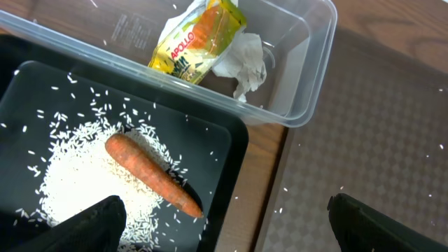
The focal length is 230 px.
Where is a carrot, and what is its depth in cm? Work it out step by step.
Location: (123, 149)
Opposite edges: (110, 137), (192, 216)
Size in pixels = sqrt((192 - 110)^2 + (216 - 137)^2) = 114 px
Physical size: about 12.0 cm
Distance = focal length * physical size / size in pixels = 230 * 12.0 / 114 = 24.2 cm
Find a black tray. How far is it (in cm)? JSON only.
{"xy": [44, 65], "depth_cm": 24.7}
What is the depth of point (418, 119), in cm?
33.4
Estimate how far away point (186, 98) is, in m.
0.249
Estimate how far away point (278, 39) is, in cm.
28.5
